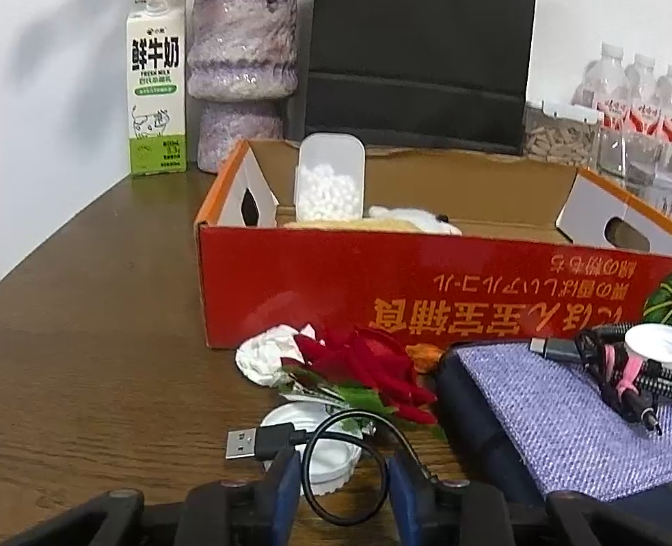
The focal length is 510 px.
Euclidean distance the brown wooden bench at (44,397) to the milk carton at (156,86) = 46 cm
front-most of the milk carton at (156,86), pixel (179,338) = Pixel (179,338)
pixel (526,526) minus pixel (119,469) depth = -10 cm
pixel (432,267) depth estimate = 25 cm
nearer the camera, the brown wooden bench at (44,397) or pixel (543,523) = Pixel (543,523)
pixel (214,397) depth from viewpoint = 24 cm
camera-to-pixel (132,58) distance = 55 cm
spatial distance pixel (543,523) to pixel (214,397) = 18 cm
